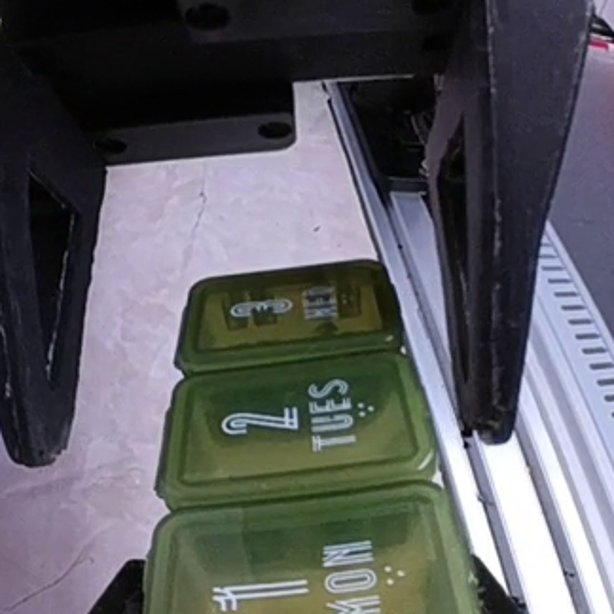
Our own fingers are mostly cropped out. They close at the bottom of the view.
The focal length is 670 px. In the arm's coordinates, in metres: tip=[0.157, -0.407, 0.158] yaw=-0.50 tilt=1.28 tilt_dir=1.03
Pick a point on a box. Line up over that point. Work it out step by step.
Box: pixel (313, 311)
Where the gripper would land: (300, 588)
Offset right in the image ≈ 0.000 m
Offset up in the image ≈ 0.043 m
Image right, in the arm's axes = (cos(yaw), sin(yaw)) = (cos(-0.50), sin(-0.50)) = (0.878, -0.479)
Image up, in the arm's axes = (-sin(yaw), cos(yaw)) = (0.479, 0.878)
Move = offset right · image right + offset up · image up = 0.000 · (0.878, -0.479) + 0.043 · (0.479, 0.878) = (0.021, 0.038) m
New position = tip + move = (0.157, -0.407) + (0.021, 0.038) = (0.178, -0.369) m
Distance to move = √(0.021² + 0.038²) = 0.043 m
Lined up already (within 0.02 m)? 0.043 ≥ 0.02, so no
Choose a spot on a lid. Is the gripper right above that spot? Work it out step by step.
Lid: pixel (325, 595)
Where the gripper would land: (300, 588)
Offset right in the image ≈ -0.001 m
Offset up in the image ≈ -0.010 m
Image right, in the arm's axes = (cos(yaw), sin(yaw)) = (cos(-0.50), sin(-0.50)) = (0.878, -0.479)
Image up, in the arm's axes = (-sin(yaw), cos(yaw)) = (0.479, 0.878)
Move = offset right · image right + offset up · image up = -0.001 · (0.878, -0.479) + (-0.010) · (0.479, 0.878) = (-0.006, -0.008) m
New position = tip + move = (0.157, -0.407) + (-0.006, -0.008) = (0.151, -0.415) m
Distance to move = √((-0.006)² + (-0.008)²) = 0.010 m
Lined up (within 0.02 m)? 0.010 < 0.02, so yes
